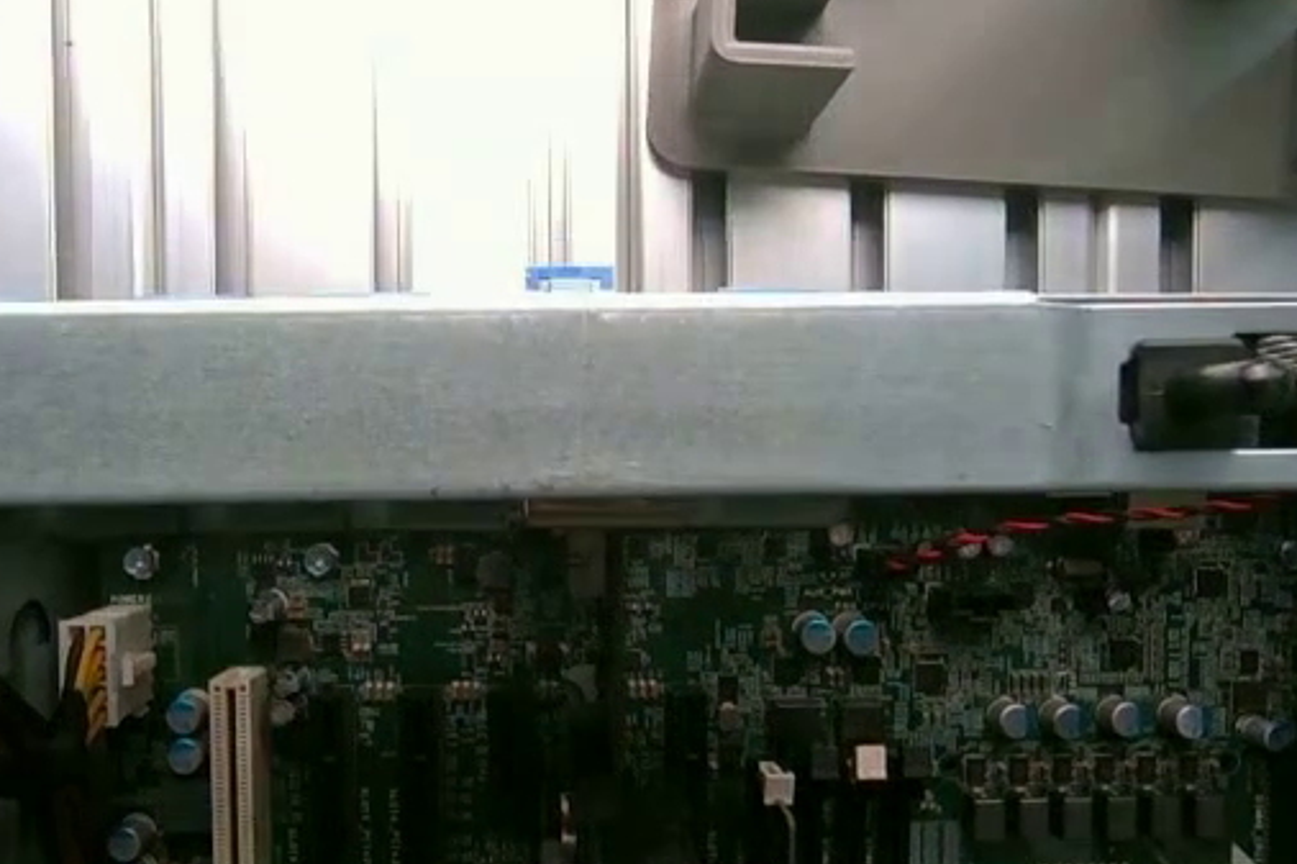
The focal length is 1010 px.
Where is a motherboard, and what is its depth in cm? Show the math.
Pixel: (993, 706)
Opposite edges: (113, 766), (1288, 712)
Size in pixels = √((1288 − 113)² + (766 − 712)²) = 1176 px
True size ≈ 27.7 cm
Depth = focal length × true size / size in pixels = 1010 × 27.7 / 1176 = 23.8 cm
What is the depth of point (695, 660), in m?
0.235
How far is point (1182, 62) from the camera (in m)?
0.246
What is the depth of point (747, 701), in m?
0.235
